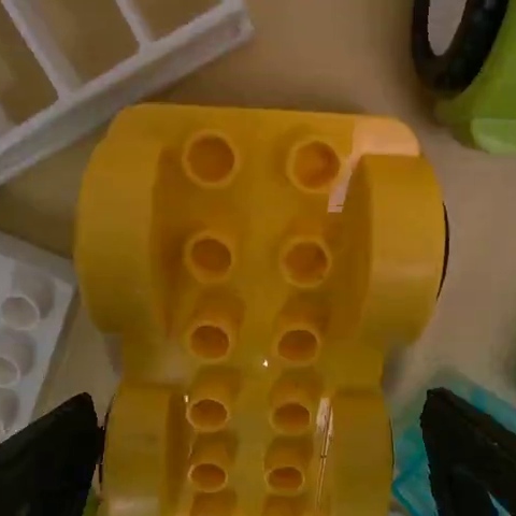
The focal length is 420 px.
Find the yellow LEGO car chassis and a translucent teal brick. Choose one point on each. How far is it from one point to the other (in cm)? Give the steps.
Yellow LEGO car chassis: pixel (251, 270), depth ≈ 7.5 cm
Translucent teal brick: pixel (414, 481), depth ≈ 11.3 cm
Offset in the image plane ≈ 7.2 cm
Depth offset = 11.3 - 7.5 = 3.8 cm
Distance = sqrt(offset in the image plane^2 + depth offset^2) = sqrt(7.2^2 + 3.8^2) = 8.1 cm
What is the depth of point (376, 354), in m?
0.079
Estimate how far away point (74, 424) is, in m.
0.083
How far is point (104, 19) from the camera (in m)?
0.080
